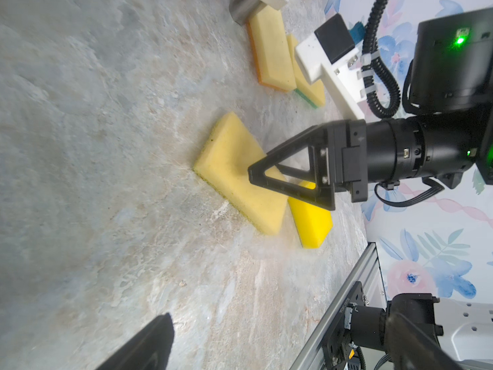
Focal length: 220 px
**Which way do we move the bright yellow sponge @ <312, 218> to line it up with the gripper, right or left in the photo?**
Left

**Looking at this photo, which direction (right or left) should the gripper shift to line up with the pale yellow sponge @ <265, 26>?**
Left

**quick one: in the image, would the pale yellow sponge @ <265, 26> go down or up to get to the bright yellow sponge @ <312, 218>?**
Down

